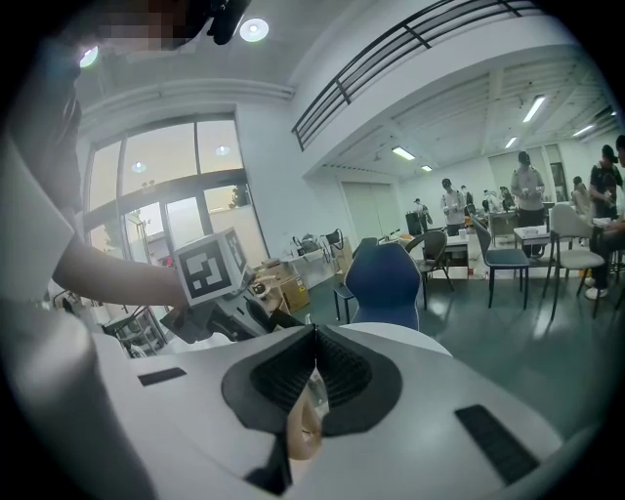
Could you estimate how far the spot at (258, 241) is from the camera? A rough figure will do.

3.3 metres

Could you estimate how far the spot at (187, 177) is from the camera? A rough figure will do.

2.4 metres

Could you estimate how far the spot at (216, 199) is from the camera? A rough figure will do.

2.8 metres

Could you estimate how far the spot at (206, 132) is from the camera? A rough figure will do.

2.6 metres

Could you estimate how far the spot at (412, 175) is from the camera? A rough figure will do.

6.4 metres

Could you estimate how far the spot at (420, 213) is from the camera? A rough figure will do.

6.8 metres

